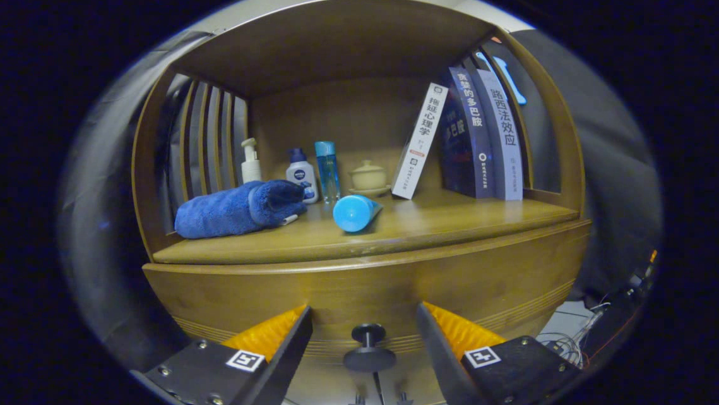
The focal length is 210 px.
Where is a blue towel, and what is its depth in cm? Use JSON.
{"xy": [235, 210], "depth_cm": 19.9}
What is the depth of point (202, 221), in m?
0.200
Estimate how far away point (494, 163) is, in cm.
25.4
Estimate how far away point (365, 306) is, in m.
0.141
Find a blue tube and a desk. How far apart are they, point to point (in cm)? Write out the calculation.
Blue tube: at (354, 213), depth ≈ 16.9 cm
Desk: at (462, 223), depth ≈ 17.0 cm
Offset across the image ≈ 9.5 cm
Depth offset = 17.0 - 16.9 = 0.1 cm
Total distance = sqrt(offset across the image^2 + depth offset^2) = sqrt(9.5^2 + 0.1^2) = 9.5 cm
